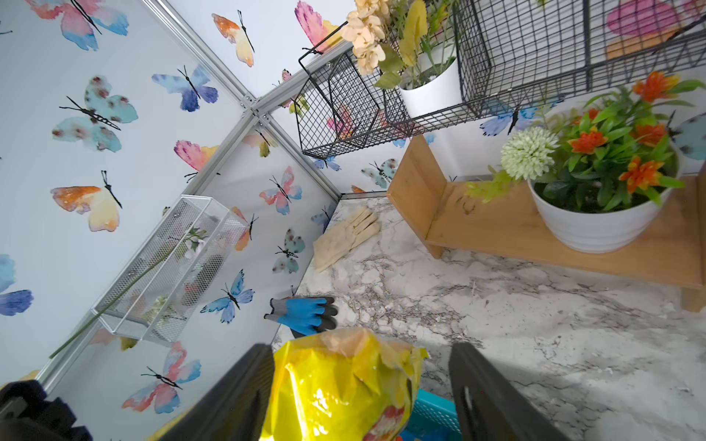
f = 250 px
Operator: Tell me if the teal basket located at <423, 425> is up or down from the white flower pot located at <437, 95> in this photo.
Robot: down
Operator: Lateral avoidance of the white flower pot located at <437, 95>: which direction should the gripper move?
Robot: left
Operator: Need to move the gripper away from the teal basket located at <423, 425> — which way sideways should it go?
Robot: left
